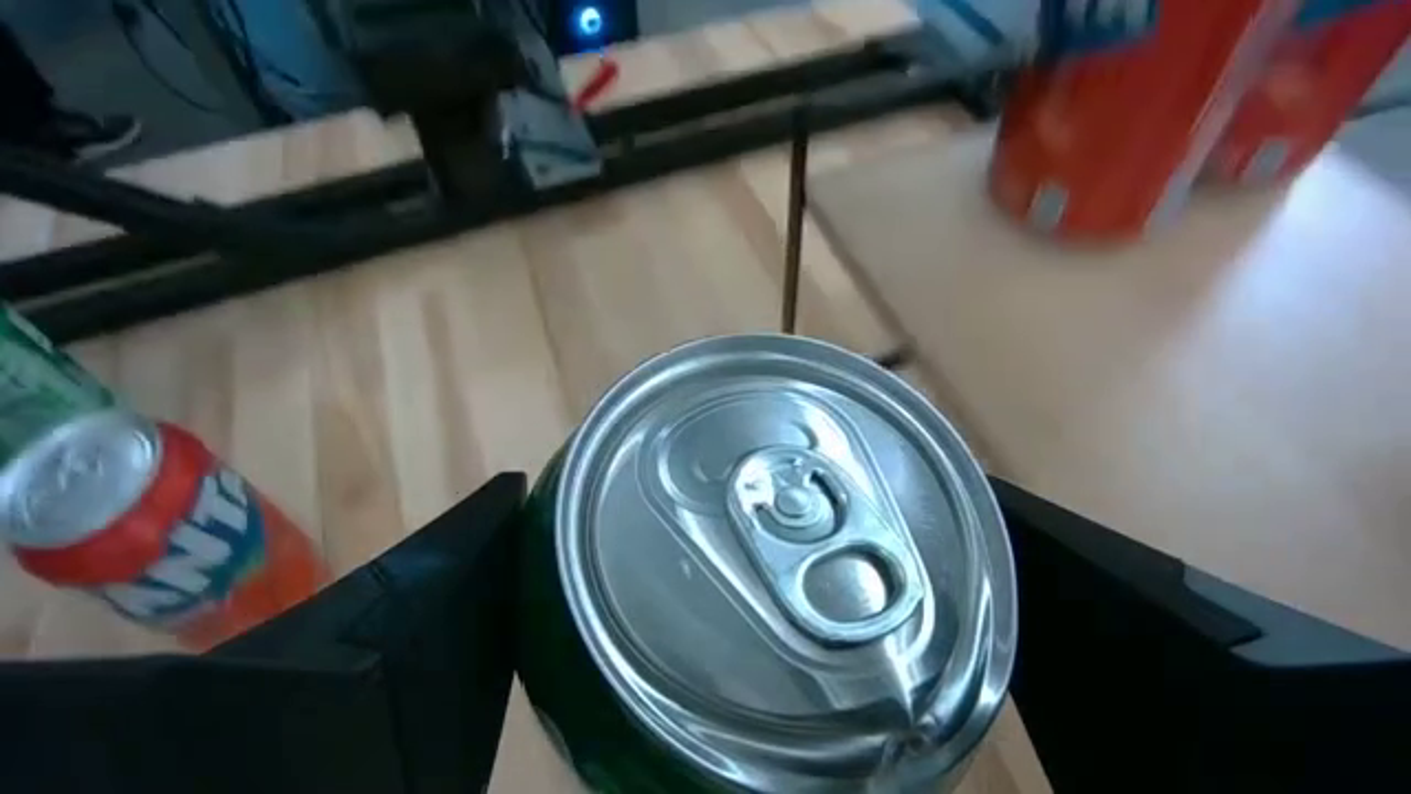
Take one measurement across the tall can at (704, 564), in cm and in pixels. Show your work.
Actual size: about 5.9 cm
Opposite edges: (525, 564), (1010, 564)
Size in pixels = 1010 - 525 = 485 px
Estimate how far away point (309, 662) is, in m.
0.056
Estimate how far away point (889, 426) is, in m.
0.096
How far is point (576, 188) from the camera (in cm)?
49.9
